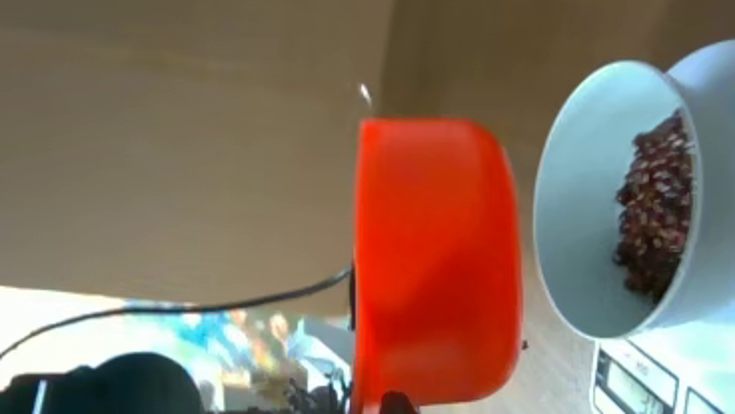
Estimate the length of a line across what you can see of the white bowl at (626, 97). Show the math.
Physical span ≈ 11.4 cm
Edges: (614, 65), (678, 323)
Span in the image = √((678 − 614)² + (323 − 65)²) = 266 px
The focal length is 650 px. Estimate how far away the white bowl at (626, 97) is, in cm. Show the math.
Distance = focal length × physical span / span in the image = 650 × 11.4 / 266 = 27.9 cm
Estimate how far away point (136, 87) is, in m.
0.989
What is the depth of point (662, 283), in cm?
29.5
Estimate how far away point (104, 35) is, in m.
0.964
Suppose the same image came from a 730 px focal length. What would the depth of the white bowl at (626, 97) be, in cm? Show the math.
Distance = focal length × physical span / span in the image = 730 × 11.4 / 266 = 31.3 cm
